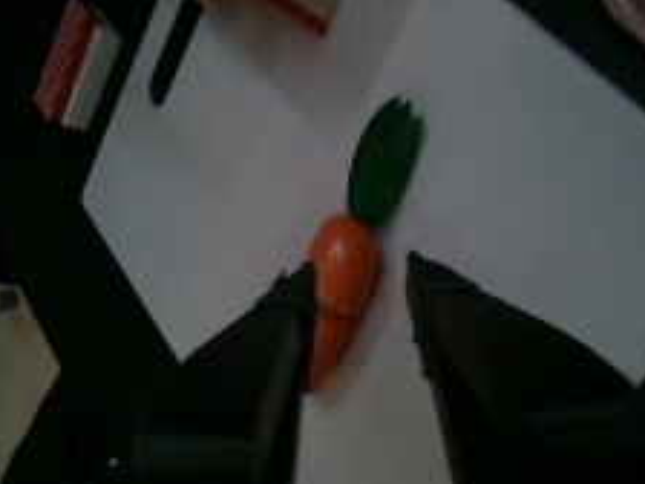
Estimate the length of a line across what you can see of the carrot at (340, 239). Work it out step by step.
Actual span ≈ 3.4 cm
Edges: (318, 232), (378, 253)
Span in the image = √((378 − 318)² + (253 − 232)²) = 64 px
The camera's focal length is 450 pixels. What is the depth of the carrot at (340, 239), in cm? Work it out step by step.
Depth = focal length × actual span / span in the image = 450 × 3.4 / 64 = 23.9 cm
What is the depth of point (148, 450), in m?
0.071
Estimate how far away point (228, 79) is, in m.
0.318
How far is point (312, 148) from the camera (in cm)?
28.5
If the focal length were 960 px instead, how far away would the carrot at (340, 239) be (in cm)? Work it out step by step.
Depth = focal length × actual span / span in the image = 960 × 3.4 / 64 = 51.0 cm
